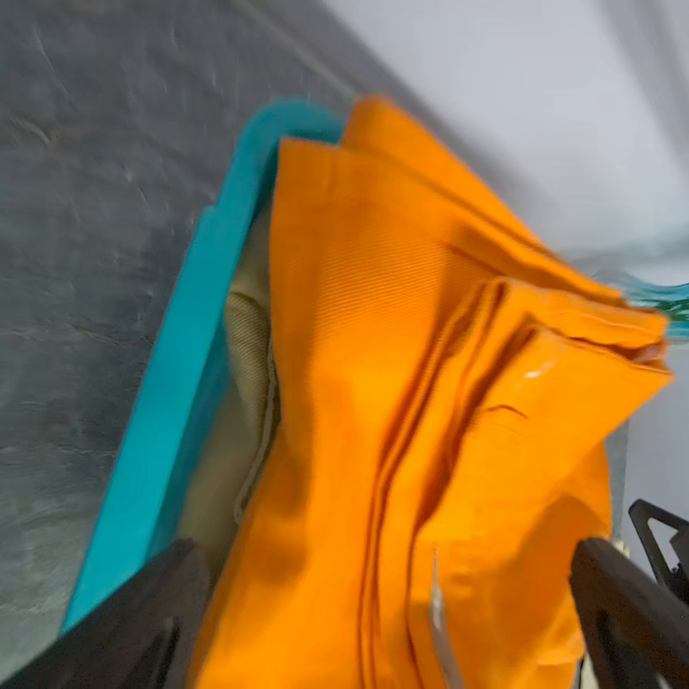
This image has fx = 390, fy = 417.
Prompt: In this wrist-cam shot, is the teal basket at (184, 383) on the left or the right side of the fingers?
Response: left

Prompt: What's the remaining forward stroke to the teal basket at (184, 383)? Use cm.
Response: 4.8 cm

